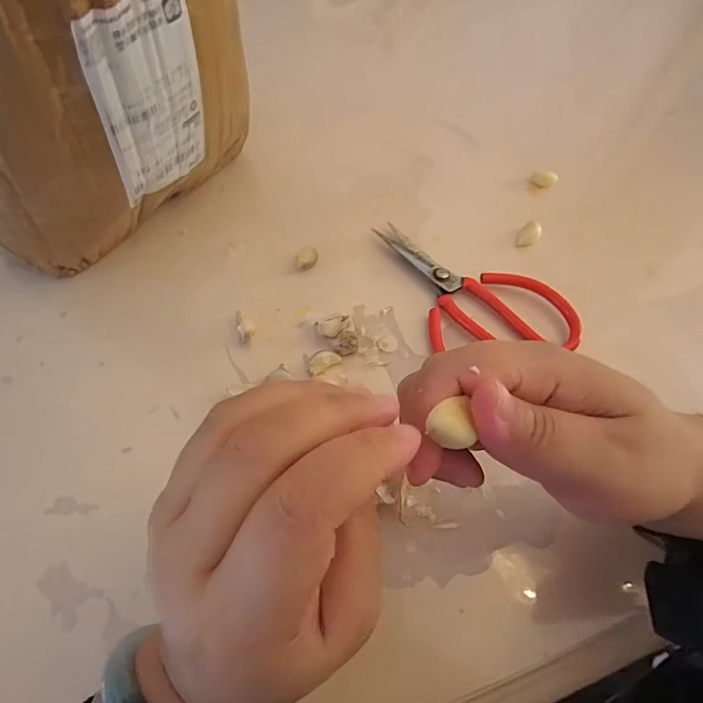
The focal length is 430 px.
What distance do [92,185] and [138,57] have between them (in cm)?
8.3

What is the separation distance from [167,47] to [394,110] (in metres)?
1.028

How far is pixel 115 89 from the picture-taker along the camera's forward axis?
237 mm

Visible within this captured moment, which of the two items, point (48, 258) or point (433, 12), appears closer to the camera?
point (48, 258)

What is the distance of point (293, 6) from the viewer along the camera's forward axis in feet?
2.612

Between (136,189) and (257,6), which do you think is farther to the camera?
(257,6)

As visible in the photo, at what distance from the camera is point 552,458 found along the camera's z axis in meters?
0.146

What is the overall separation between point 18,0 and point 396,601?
0.343 m

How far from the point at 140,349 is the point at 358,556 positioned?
25.3 cm

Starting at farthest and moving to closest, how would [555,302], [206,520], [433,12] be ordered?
1. [433,12]
2. [555,302]
3. [206,520]

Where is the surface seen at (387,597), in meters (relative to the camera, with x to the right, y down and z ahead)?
(0.021, 0.143, 0.245)

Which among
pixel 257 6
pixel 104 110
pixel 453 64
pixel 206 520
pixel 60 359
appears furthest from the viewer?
pixel 453 64

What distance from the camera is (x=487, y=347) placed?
0.156 meters

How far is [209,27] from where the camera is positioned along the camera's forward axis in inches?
10.70

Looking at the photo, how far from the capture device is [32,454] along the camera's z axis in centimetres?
27.8

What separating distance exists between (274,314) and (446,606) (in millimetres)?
230

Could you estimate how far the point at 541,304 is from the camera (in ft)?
1.152

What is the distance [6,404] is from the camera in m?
0.296

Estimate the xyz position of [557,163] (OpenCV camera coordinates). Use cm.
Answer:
(95.0, -86.0, 208.3)

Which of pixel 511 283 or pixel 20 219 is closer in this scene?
pixel 20 219

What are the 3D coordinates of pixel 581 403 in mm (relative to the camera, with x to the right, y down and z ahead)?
(81, 19, 156)

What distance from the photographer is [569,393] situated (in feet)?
0.511

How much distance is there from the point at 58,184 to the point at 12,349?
13.7 cm
